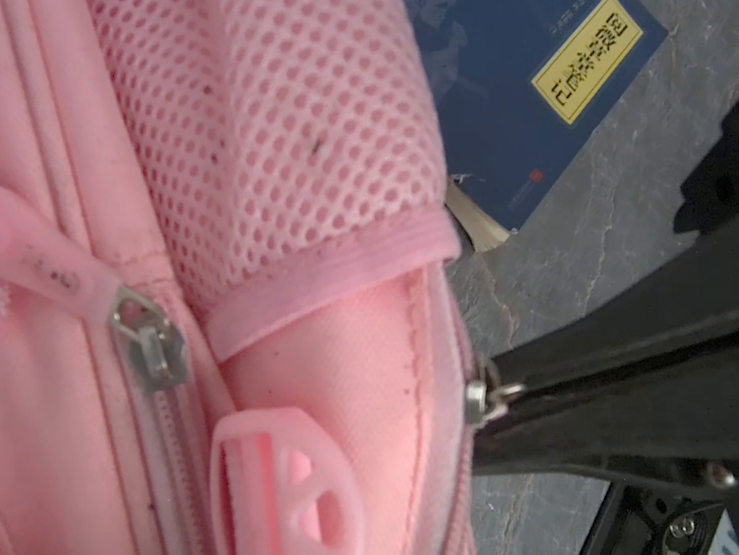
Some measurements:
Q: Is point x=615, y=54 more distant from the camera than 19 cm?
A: yep
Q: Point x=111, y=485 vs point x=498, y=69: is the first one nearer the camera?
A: yep
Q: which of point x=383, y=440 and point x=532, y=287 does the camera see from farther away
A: point x=532, y=287
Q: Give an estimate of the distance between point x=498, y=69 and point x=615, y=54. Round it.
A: 8 cm
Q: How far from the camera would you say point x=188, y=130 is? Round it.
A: 10 cm
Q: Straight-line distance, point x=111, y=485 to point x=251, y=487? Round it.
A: 3 cm
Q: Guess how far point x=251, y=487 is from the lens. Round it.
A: 8 cm
